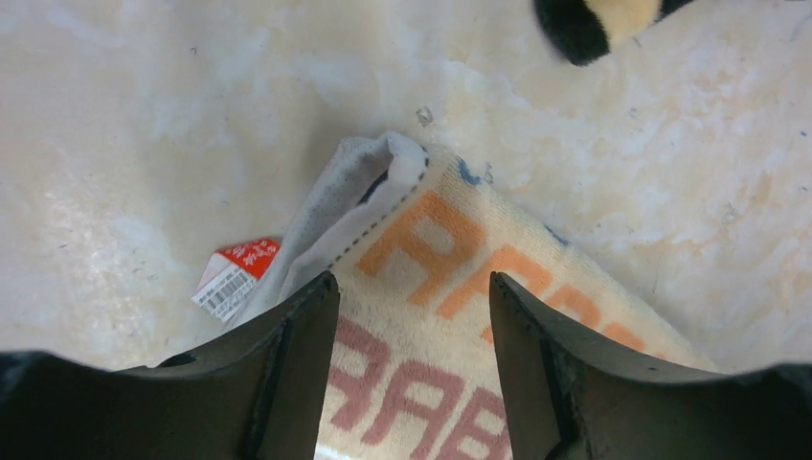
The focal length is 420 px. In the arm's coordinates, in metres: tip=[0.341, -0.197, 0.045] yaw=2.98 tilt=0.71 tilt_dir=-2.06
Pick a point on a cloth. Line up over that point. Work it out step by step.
Cloth: at (404, 222)
Going straight down, the gripper lands at: (404, 273)
Error right in the picture ≈ -0.001 m
Error up in the picture ≈ 0.020 m
Picture right, in the arm's axes = (cos(yaw), sin(yaw)) = (cos(2.98), sin(2.98)) = (-0.987, 0.161)
Picture up, in the arm's axes = (-sin(yaw), cos(yaw)) = (-0.161, -0.987)
Move = error right · picture right + error up · picture up = -0.001 · (-0.987, 0.161) + 0.020 · (-0.161, -0.987) = (-0.002, -0.020) m
New position = tip + move = (0.341, -0.197) + (-0.002, -0.020) = (0.339, -0.217) m
Distance to move = √((-0.002)² + (-0.020)²) = 0.02010 m
Lined up before the move (within 0.02 m)? 0.02010 ≥ 0.02, so no
